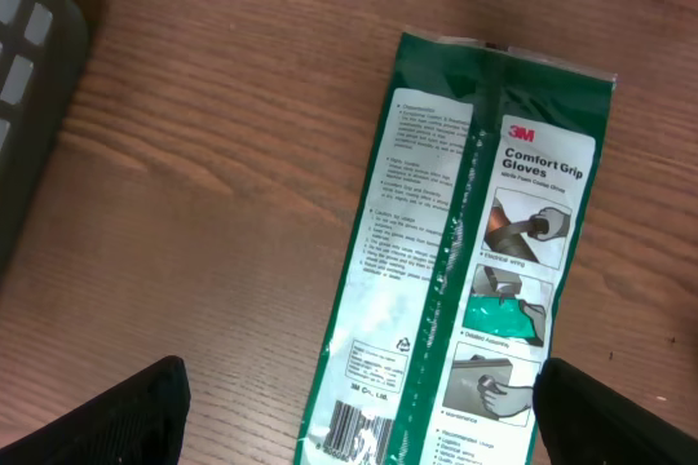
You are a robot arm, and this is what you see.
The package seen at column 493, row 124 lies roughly 8 in from the fingertips.
